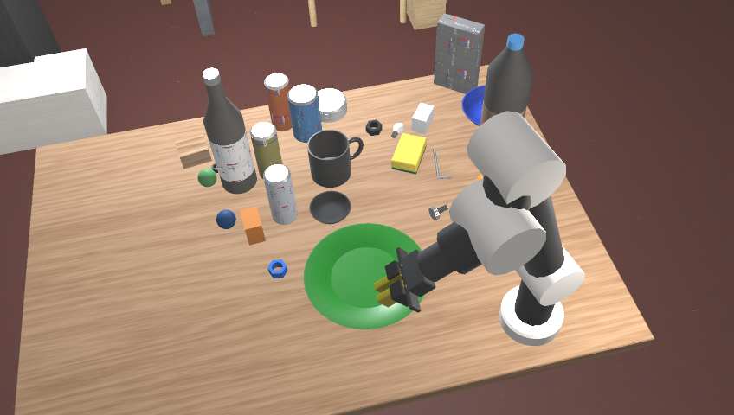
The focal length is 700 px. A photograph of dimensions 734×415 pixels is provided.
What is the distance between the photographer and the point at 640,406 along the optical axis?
1.902 meters

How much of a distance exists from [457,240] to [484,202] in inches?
2.34

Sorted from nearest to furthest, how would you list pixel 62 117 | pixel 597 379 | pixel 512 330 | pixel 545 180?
1. pixel 545 180
2. pixel 512 330
3. pixel 597 379
4. pixel 62 117

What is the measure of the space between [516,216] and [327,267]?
1.931 feet

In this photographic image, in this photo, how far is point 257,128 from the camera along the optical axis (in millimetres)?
1414

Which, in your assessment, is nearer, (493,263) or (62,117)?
(493,263)

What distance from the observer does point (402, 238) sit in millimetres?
1381

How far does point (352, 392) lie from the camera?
3.940 ft

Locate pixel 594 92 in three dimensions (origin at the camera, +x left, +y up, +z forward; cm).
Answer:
(-86.9, 44.2, 266.9)

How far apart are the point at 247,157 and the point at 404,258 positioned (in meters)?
0.590

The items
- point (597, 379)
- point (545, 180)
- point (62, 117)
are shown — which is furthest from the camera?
point (62, 117)

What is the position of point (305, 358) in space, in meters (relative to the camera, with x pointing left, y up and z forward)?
(0.110, -0.269, 1.244)

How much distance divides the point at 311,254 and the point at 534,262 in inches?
18.73

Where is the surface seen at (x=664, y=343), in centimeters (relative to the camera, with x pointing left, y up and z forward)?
(-85.8, -39.3, 201.5)

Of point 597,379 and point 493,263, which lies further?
point 597,379

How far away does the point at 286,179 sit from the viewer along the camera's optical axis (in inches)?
52.40

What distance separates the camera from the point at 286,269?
1349 mm

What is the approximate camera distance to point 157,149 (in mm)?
1572

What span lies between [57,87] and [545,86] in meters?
1.784

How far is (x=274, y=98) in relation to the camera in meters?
1.509

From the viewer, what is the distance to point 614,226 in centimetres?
227.8

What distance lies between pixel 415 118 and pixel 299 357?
1.971 feet
